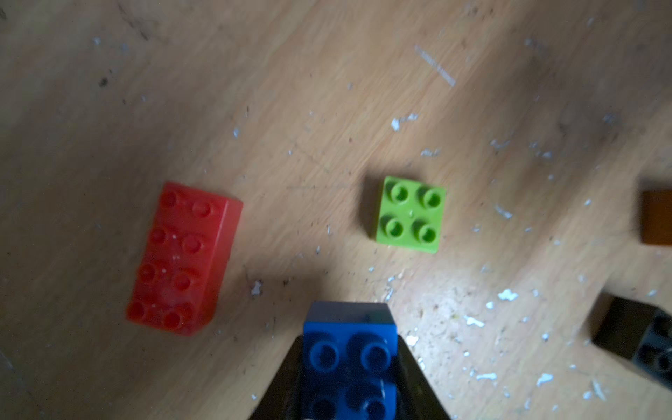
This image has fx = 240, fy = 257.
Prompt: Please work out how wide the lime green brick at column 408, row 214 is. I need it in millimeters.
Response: About 31 mm

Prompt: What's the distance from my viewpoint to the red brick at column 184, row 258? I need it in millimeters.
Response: About 108 mm

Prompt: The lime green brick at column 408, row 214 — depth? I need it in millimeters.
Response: About 116 mm

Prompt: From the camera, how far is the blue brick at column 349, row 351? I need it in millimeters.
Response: About 77 mm

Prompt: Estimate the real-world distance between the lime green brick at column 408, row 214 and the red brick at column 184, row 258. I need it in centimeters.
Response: About 10.7 cm

